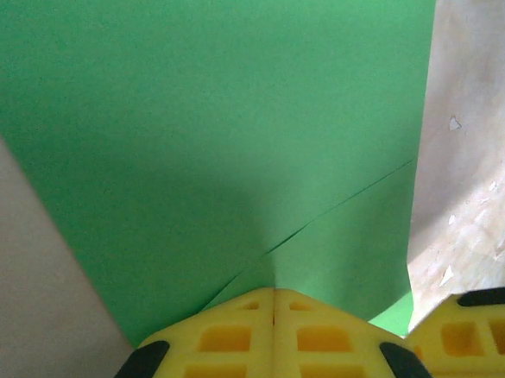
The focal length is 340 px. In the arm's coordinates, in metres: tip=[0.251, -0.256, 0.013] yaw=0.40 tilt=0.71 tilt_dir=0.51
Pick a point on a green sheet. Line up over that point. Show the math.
Green sheet: at (191, 116)
Where the gripper would land: (270, 303)
Gap right in the picture ≈ -0.020 m
Gap up in the picture ≈ 0.054 m
Picture right, in the arm's axes = (cos(yaw), sin(yaw)) = (cos(0.40), sin(0.40)) = (0.921, 0.389)
Picture up, in the arm's axes = (-sin(yaw), cos(yaw)) = (-0.389, 0.921)
Move = gap right × picture right + gap up × picture up = -0.020 × (0.921, 0.389) + 0.054 × (-0.389, 0.921) = (-0.039, 0.042) m
Goal = tip + move = (0.251, -0.256) + (-0.039, 0.042) = (0.212, -0.214) m
Length of the move = √((-0.039)² + 0.042²) = 0.057 m
Lined up already (within 0.02 m)? 0.057 ≥ 0.02, so no
